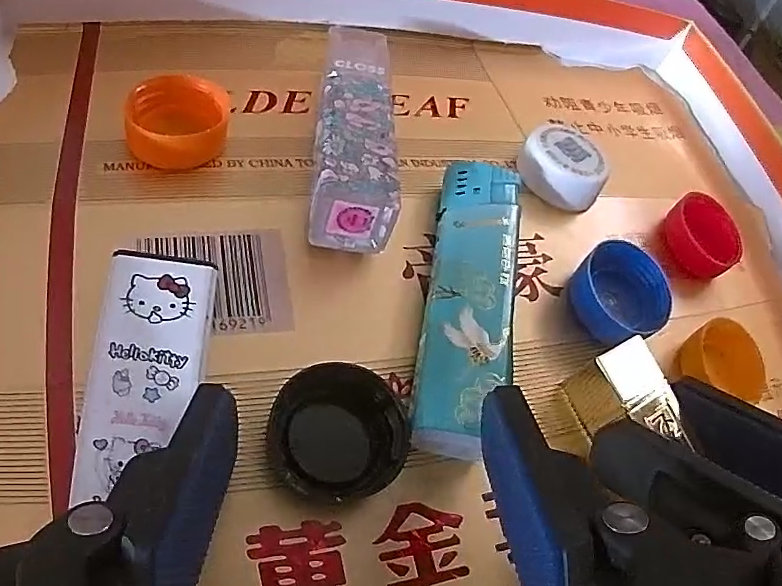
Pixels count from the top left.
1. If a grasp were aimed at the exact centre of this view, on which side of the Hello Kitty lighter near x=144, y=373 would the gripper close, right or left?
right
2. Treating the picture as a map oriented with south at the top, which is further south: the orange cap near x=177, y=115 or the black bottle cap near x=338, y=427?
the orange cap
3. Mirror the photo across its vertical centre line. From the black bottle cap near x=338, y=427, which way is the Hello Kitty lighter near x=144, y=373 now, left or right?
right
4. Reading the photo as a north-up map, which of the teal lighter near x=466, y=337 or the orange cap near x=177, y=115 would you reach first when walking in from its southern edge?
the teal lighter
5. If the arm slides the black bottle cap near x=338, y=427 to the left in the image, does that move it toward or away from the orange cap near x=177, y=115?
toward
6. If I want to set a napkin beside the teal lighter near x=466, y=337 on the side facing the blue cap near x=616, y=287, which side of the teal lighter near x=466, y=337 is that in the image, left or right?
right
